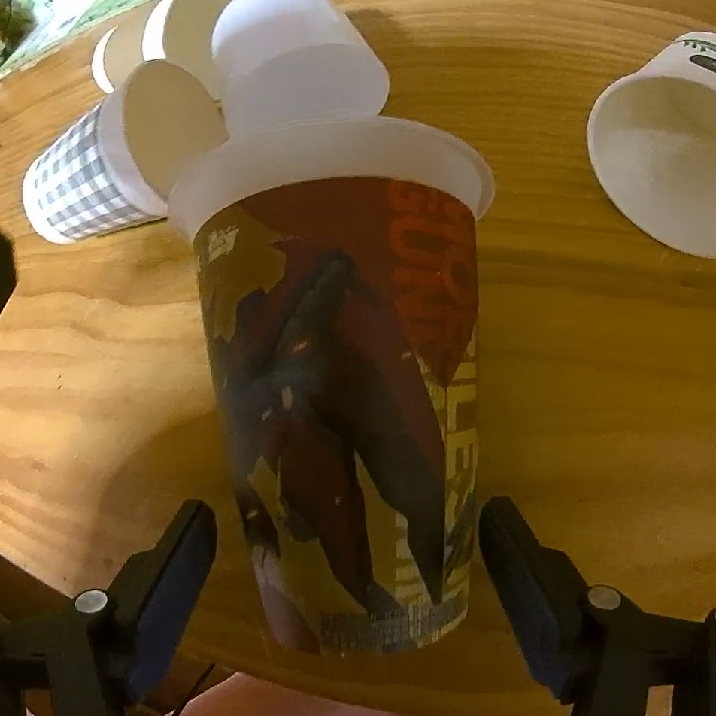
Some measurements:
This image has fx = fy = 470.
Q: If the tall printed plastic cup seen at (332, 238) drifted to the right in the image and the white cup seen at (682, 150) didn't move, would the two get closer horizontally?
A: yes
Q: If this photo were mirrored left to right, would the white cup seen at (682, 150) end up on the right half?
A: no
